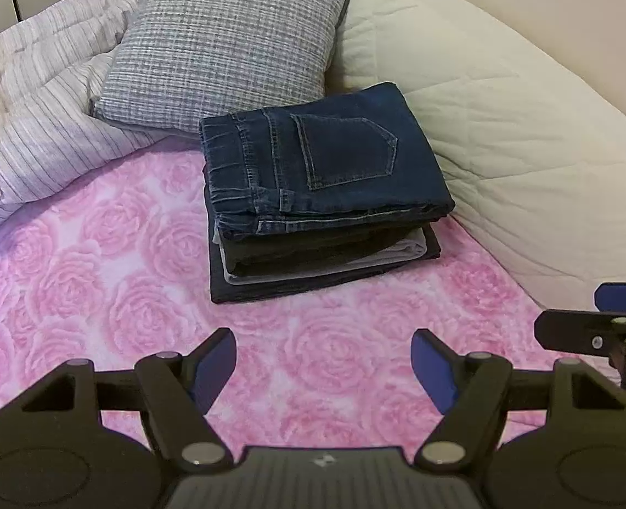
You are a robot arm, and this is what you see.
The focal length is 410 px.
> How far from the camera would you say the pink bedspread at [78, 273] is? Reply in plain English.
In this image, the depth of the pink bedspread at [78, 273] is roughly 22.1 in.
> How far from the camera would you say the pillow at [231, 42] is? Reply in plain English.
In this image, the depth of the pillow at [231, 42] is roughly 23.6 in.
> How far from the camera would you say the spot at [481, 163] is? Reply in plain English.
In this image, the depth of the spot at [481, 163] is roughly 22.5 in.
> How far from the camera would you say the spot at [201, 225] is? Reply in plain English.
In this image, the depth of the spot at [201, 225] is roughly 24.7 in.
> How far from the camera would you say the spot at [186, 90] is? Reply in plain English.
In this image, the depth of the spot at [186, 90] is roughly 23.8 in.
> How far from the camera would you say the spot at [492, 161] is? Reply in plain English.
In this image, the depth of the spot at [492, 161] is roughly 21.8 in.
